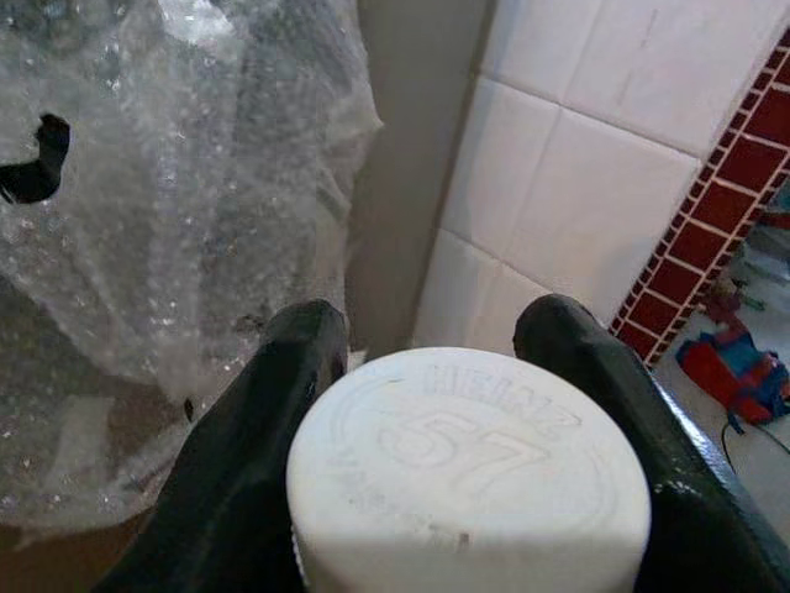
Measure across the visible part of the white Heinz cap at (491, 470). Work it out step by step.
True size ≈ 4.0 cm
Edges: (288, 470), (641, 470)
Size in pixels = 641 - 288 = 353 px
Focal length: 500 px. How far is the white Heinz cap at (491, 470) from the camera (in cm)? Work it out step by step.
Distance = focal length × true size / size in pixels = 500 × 4.0 / 353 = 5.7 cm
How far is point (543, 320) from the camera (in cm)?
9.1
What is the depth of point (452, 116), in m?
0.623
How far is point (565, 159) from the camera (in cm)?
62.7
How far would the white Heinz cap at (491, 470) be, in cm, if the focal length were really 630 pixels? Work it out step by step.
Distance = focal length × true size / size in pixels = 630 × 4.0 / 353 = 7.1 cm
